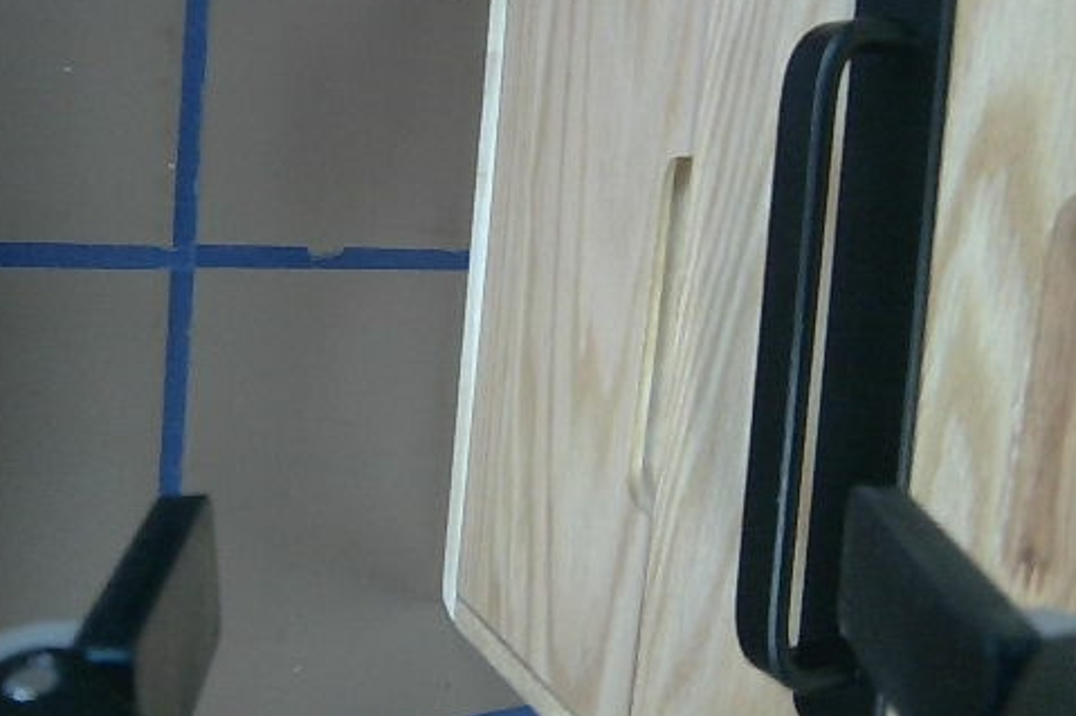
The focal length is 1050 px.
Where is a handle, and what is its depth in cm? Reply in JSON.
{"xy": [895, 43], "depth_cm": 25.8}
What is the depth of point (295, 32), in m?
0.442
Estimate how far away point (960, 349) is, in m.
0.253
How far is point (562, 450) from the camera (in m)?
0.417
